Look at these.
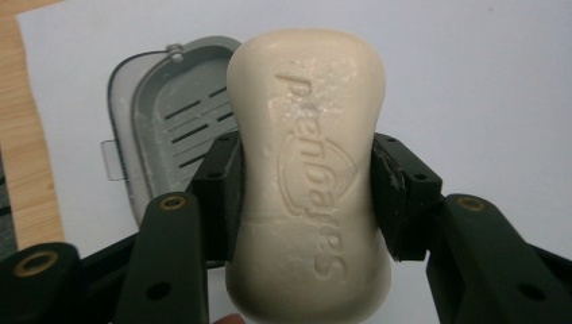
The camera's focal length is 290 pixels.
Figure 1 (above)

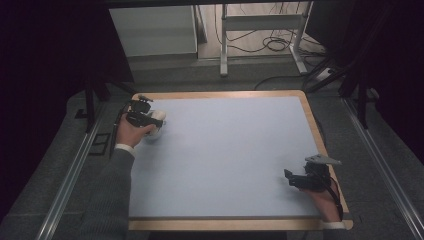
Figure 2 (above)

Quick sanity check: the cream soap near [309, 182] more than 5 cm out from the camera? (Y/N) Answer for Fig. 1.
Y
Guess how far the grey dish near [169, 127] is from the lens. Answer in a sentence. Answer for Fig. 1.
The range from the camera to the grey dish near [169, 127] is 17.5 cm.
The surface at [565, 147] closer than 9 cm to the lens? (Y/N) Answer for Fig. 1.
N
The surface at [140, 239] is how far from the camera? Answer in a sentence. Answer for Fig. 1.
The camera sees the surface at [140, 239] at a depth of 6.0 cm.
